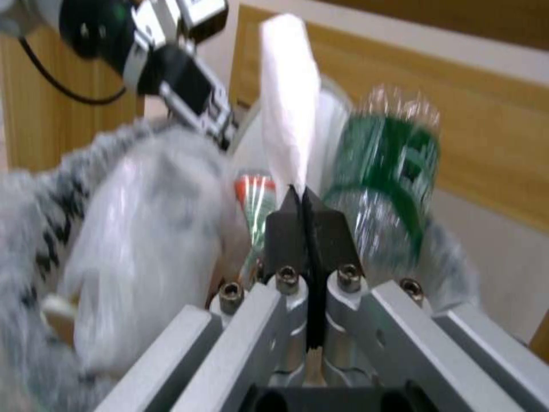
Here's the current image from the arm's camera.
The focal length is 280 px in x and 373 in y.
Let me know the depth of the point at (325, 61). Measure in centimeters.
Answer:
31.9 cm
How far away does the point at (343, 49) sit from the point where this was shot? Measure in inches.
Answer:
12.0 in
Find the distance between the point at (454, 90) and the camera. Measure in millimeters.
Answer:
263 mm
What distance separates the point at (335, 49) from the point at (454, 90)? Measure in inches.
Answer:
4.9 in
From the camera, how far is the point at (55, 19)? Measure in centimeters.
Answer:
19.4 cm
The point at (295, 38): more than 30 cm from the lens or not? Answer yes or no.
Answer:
No
